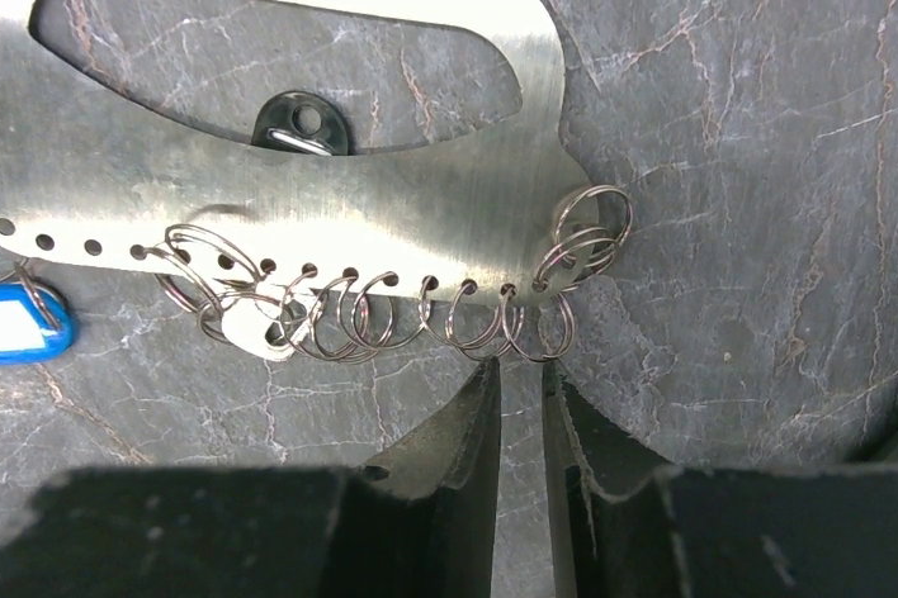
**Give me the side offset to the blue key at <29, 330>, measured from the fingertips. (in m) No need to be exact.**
0.12 m to the left

